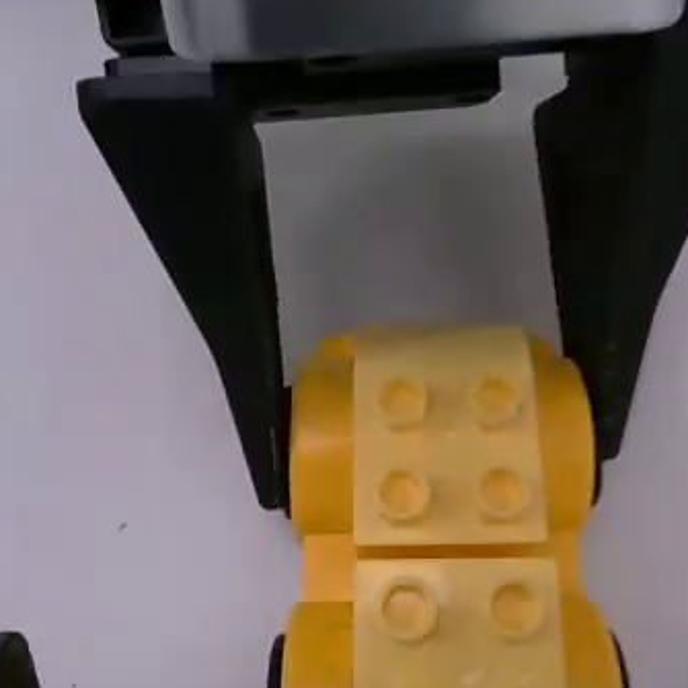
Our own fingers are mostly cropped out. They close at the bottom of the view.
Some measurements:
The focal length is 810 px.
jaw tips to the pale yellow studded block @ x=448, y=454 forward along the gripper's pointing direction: 0.045 metres.
